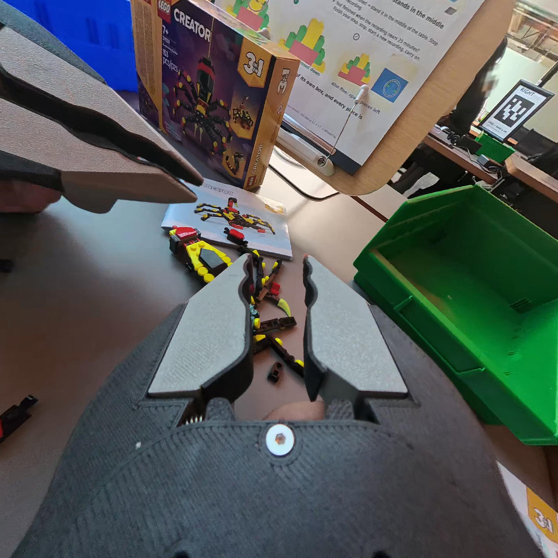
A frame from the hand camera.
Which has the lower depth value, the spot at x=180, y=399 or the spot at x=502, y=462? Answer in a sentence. The spot at x=180, y=399 is closer.
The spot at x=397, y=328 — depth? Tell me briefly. Roughly 0.083 m from the viewpoint.
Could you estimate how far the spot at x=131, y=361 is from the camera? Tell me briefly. Somewhere near 0.071 m.
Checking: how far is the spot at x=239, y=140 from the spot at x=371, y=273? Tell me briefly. Around 0.210 m, point to point.
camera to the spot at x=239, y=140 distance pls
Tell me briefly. Approximately 0.268 m.
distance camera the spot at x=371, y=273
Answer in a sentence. The camera is 0.241 m from the spot at x=371, y=273.
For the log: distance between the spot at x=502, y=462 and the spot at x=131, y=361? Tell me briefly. Looks like 0.300 m.
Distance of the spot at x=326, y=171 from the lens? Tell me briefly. Approximately 0.289 m.
